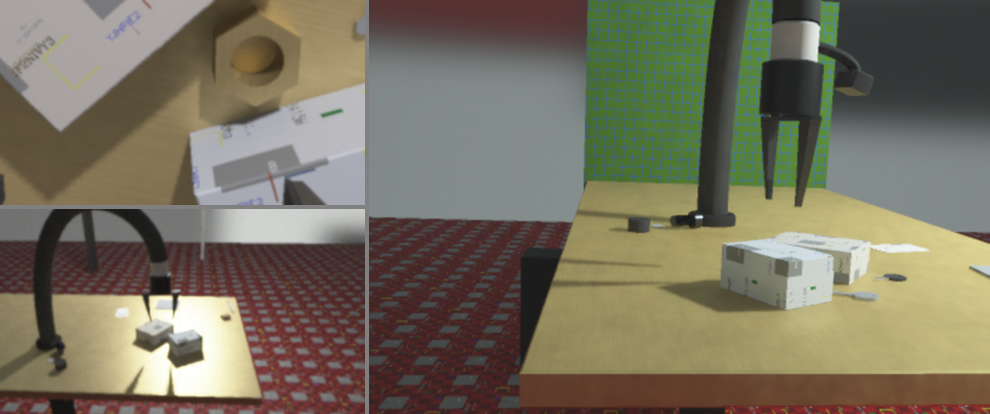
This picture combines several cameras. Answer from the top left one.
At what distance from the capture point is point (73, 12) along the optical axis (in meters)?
0.192

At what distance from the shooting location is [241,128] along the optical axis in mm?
242

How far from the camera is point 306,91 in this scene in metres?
0.248

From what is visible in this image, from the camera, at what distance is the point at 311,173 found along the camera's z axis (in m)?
0.204

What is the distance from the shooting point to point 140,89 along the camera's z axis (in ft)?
0.807

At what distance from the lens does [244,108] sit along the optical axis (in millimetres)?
250
